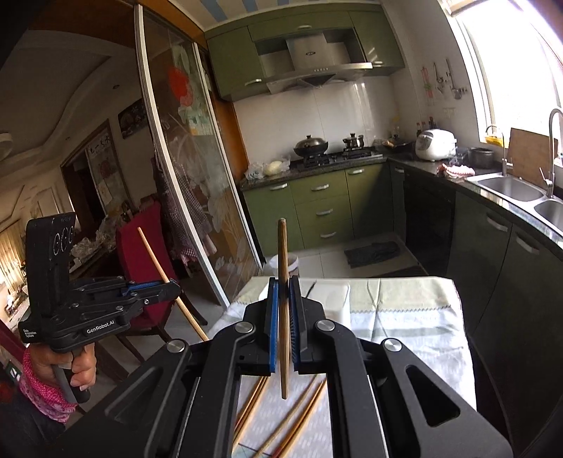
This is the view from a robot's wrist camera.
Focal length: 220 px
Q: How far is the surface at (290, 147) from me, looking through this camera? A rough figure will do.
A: 2.1m or so.
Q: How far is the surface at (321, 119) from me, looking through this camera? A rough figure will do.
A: 2.0m or so.
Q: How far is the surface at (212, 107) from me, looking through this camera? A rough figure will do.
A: 1.4m or so.
